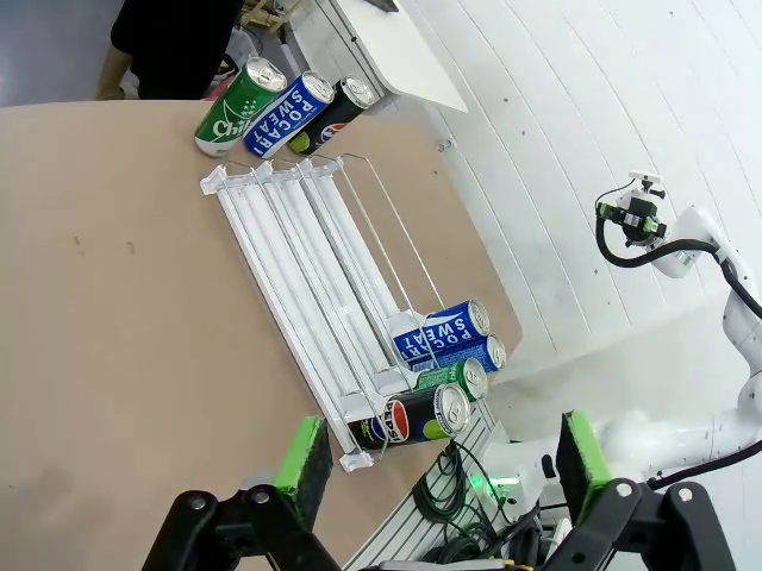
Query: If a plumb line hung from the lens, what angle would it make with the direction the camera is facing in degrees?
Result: 55
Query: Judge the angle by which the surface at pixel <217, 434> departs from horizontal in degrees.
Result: 0
